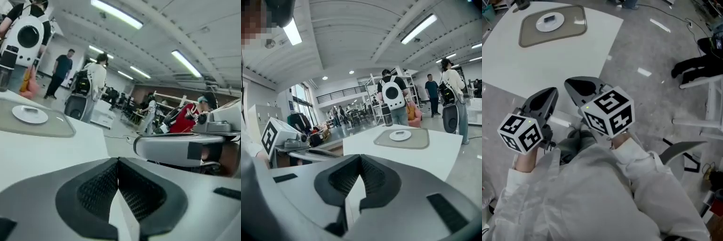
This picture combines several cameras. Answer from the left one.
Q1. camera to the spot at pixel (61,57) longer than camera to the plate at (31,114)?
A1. Yes

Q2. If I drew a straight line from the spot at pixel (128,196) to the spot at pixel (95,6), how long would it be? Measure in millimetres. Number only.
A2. 3643

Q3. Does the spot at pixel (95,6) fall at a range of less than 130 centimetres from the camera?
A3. No

